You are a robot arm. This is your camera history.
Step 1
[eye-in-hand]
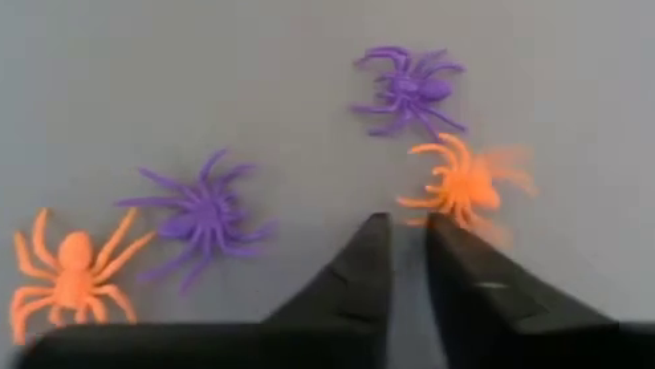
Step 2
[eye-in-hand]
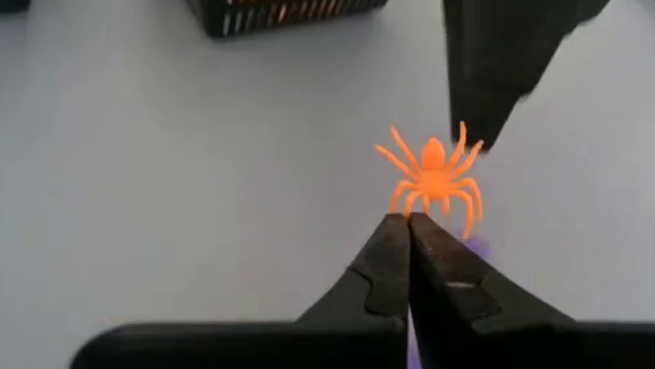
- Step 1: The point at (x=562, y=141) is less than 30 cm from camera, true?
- yep
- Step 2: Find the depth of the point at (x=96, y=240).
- Approximately 18.3 cm.
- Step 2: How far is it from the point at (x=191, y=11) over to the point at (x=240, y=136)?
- My estimate is 9.6 cm.
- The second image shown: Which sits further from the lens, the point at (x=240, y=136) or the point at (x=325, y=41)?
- That's the point at (x=325, y=41).
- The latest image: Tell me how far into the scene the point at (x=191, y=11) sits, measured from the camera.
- It's 26.1 cm away.
